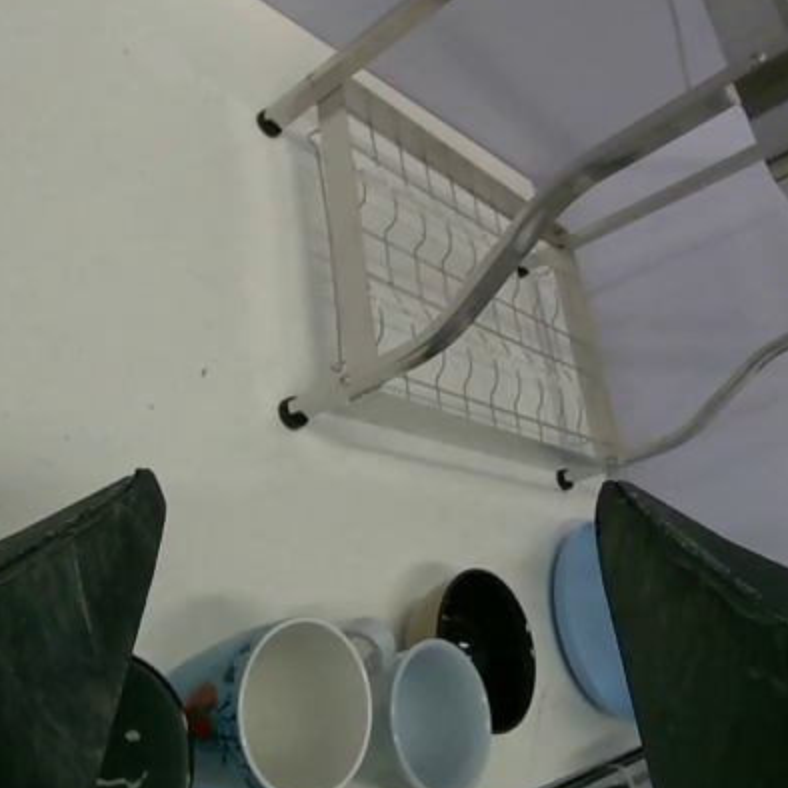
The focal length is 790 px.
Laterally, the blue mug seen at (279,709) lies away from the gripper tips by 6 cm left.
The depth of the white mug seen at (431,743) is 47 cm.
For alignment with the white mug seen at (431,743), the direction of travel is right.
